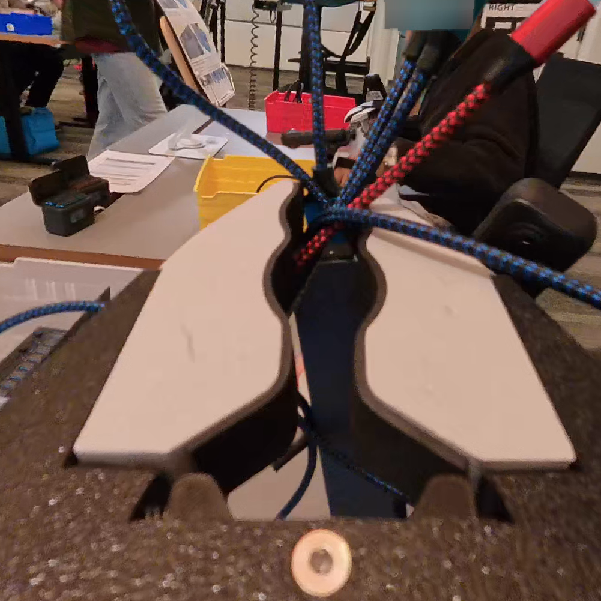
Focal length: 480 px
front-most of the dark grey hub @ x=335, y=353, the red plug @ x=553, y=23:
the red plug
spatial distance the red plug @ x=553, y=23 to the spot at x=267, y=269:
9.7 centimeters
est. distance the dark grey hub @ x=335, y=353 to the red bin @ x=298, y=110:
145.9 centimeters
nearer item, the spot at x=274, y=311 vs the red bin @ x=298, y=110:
the spot at x=274, y=311
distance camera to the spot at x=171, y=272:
9.5 centimeters
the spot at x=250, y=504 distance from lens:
45.4 centimeters
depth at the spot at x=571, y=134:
104.2 centimeters
